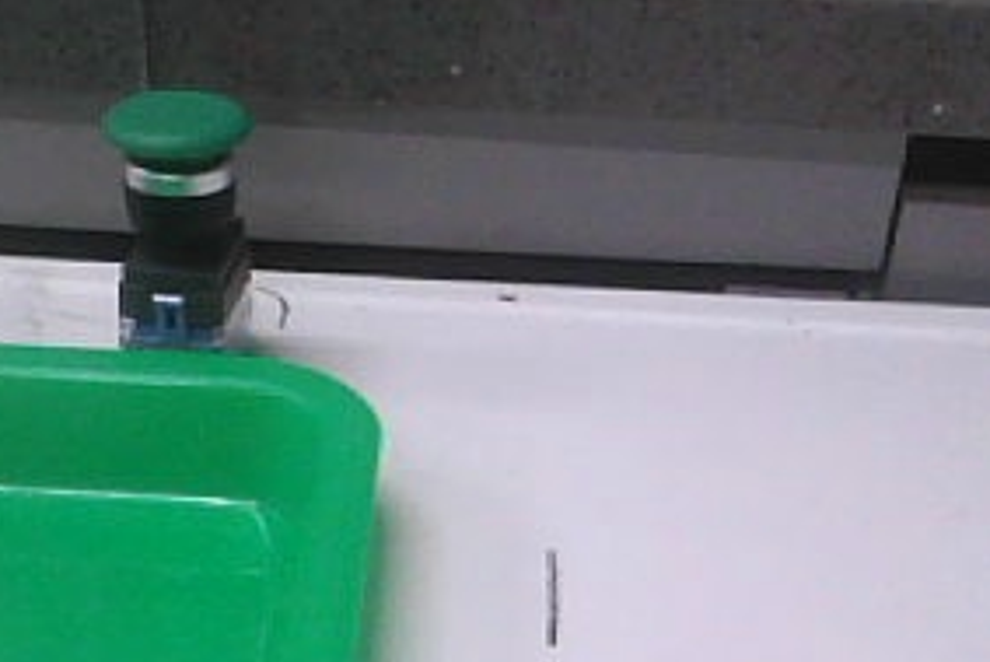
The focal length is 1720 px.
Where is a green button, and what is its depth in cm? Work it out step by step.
Pixel: (162, 127)
Opposite edges: (106, 131), (250, 131)
Span in the image = 250 − 106 = 144 px
Real span ≈ 3.6 cm
Distance from the camera = focal length × real span / span in the image = 1720 × 3.6 / 144 = 43.0 cm
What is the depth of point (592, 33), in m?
0.488
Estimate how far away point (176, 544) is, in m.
0.410
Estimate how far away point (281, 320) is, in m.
0.514
